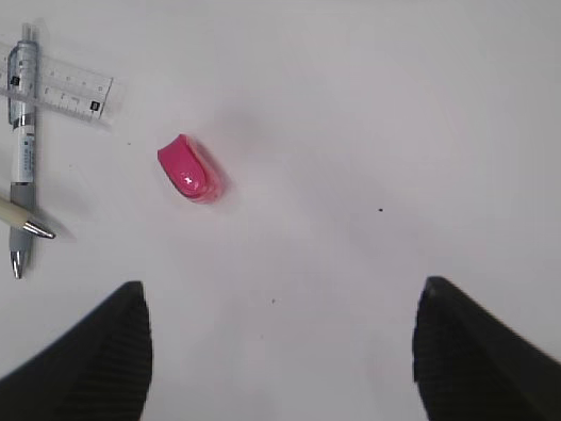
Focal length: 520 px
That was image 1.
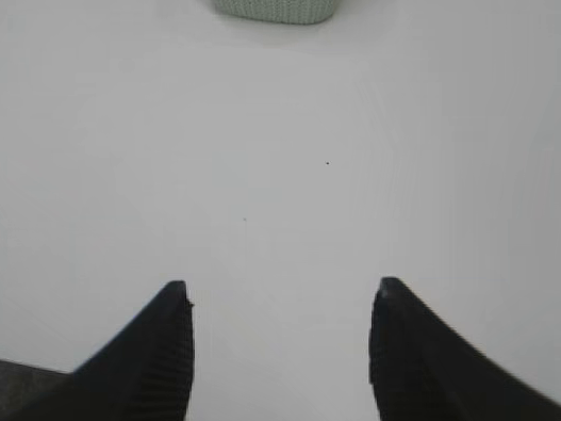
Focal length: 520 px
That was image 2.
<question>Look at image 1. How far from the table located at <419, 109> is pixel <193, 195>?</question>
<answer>about 13.8 centimetres</answer>
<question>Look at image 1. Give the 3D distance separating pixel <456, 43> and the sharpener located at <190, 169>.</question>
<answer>about 16.7 centimetres</answer>
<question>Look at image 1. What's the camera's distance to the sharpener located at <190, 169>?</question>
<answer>about 27.2 centimetres</answer>
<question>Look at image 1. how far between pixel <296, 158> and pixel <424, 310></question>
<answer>about 20.0 centimetres</answer>
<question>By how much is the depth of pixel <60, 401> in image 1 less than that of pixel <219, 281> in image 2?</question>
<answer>27.8 centimetres</answer>
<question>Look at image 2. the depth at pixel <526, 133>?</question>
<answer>about 41.4 centimetres</answer>
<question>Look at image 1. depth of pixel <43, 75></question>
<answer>about 31.1 centimetres</answer>
